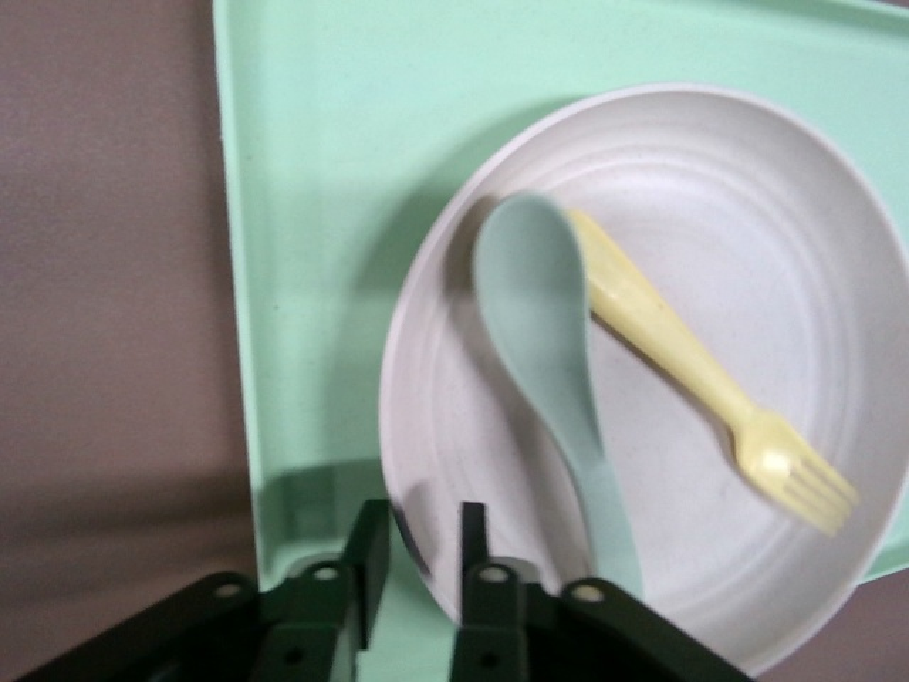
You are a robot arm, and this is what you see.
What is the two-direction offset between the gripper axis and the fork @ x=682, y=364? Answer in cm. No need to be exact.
You'd move 9 cm right and 5 cm up.
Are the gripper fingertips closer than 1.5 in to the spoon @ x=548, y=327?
No.
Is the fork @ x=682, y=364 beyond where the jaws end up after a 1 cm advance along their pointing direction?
Yes.
